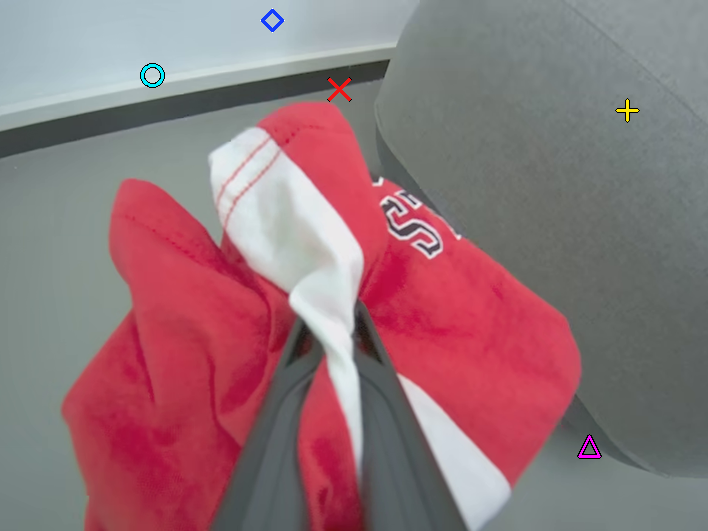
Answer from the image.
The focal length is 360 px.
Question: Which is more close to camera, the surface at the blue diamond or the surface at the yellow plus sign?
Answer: The surface at the yellow plus sign

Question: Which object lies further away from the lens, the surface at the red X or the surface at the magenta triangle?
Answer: The surface at the red X

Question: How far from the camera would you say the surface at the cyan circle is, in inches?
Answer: 19 in

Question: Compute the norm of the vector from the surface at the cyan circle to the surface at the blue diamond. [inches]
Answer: 8 in

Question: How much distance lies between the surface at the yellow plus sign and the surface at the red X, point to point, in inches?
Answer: 21 in

